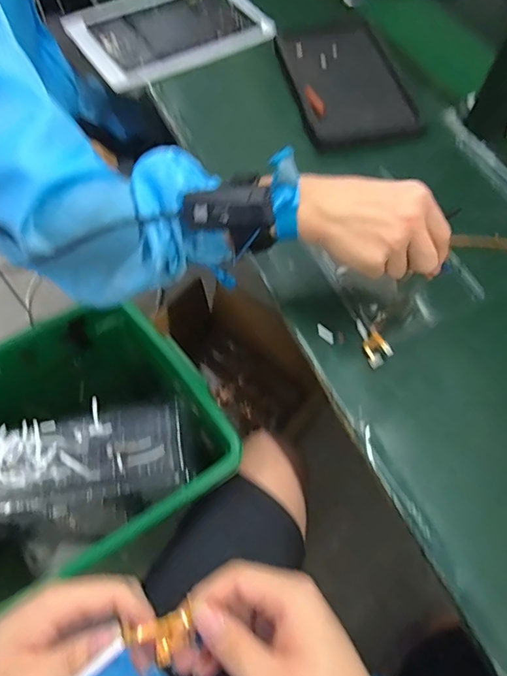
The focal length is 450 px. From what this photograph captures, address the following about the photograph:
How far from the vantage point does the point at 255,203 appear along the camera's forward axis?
1.076 feet

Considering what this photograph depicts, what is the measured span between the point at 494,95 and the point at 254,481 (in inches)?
22.23

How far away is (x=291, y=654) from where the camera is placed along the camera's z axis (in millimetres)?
260

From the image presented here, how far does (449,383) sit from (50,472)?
1.541ft

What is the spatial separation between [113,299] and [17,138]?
0.16 metres

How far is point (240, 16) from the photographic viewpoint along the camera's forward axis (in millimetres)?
695

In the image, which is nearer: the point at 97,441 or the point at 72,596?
the point at 72,596

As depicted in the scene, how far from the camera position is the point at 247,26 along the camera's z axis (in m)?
0.69

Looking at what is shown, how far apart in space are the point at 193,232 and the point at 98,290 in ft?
0.39

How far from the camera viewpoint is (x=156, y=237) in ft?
1.23

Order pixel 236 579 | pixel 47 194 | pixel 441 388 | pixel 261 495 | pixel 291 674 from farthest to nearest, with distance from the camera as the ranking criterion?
pixel 261 495 → pixel 441 388 → pixel 47 194 → pixel 236 579 → pixel 291 674

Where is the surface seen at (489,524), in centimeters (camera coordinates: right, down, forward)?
(20.1, 15.8, 39.5)

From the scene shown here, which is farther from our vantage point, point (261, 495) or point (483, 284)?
point (261, 495)

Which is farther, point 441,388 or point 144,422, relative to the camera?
point 144,422

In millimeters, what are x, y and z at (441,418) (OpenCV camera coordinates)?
(172, 72, 417)

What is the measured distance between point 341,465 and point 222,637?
0.76m

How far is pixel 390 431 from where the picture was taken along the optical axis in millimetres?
412

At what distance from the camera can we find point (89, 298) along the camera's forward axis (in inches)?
17.48

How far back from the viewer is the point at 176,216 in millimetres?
366

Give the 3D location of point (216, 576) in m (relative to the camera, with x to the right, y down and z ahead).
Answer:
(-0.022, 0.144, 0.286)

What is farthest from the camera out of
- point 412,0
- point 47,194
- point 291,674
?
point 412,0

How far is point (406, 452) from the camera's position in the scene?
0.41 metres
